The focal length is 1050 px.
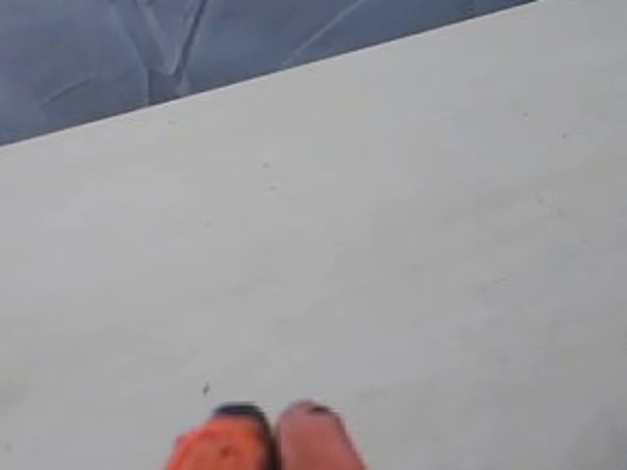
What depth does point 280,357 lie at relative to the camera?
0.529m

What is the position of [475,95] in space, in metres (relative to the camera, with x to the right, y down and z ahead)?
(0.102, -0.088, 0.670)

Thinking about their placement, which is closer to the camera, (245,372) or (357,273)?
(245,372)

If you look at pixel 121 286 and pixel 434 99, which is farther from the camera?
pixel 434 99

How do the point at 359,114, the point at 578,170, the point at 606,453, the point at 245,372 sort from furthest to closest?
the point at 359,114 > the point at 578,170 > the point at 245,372 > the point at 606,453

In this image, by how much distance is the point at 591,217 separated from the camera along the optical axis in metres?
0.583

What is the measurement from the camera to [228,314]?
0.552 meters

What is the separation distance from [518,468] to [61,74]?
0.501 meters

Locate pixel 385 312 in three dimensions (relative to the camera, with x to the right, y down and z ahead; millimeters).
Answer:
(37, 39, 545)

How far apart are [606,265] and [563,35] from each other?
0.703 ft

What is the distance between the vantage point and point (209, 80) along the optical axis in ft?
2.829

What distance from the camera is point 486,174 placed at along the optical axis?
61.6 centimetres

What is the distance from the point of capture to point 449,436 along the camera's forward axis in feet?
1.600

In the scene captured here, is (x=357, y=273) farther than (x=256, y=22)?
No

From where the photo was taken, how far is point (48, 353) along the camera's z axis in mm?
543

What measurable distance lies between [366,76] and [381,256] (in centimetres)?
16.8

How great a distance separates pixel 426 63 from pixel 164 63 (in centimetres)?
23.9

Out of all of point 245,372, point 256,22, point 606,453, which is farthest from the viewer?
point 256,22

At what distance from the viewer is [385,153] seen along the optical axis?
25.10 inches

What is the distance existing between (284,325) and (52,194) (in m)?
0.184

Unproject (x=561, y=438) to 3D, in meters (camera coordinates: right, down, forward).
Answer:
(0.110, 0.091, 0.483)

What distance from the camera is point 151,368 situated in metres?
0.530

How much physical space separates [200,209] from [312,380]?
146mm
